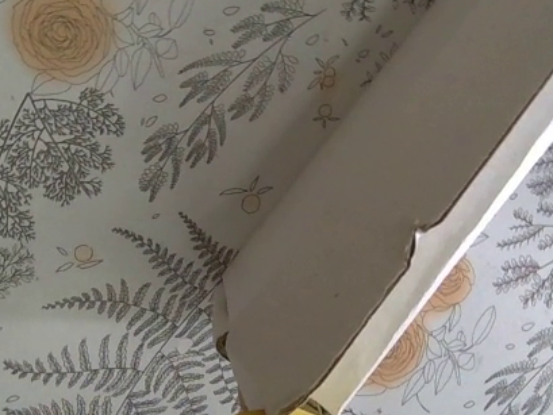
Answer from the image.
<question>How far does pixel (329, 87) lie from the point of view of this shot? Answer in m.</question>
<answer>It's 0.236 m away.</answer>
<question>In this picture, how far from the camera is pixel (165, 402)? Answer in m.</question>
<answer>I'd estimate 0.224 m.</answer>
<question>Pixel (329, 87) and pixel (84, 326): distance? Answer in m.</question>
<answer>That's roughly 0.147 m.</answer>
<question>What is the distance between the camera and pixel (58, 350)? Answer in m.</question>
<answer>It's roughly 0.215 m from the lens.</answer>
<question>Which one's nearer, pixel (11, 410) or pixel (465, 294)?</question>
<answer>Looks like pixel (11, 410).</answer>
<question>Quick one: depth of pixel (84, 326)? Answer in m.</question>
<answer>I'd say 0.217 m.</answer>
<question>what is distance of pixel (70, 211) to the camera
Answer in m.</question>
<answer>That's 0.216 m.</answer>
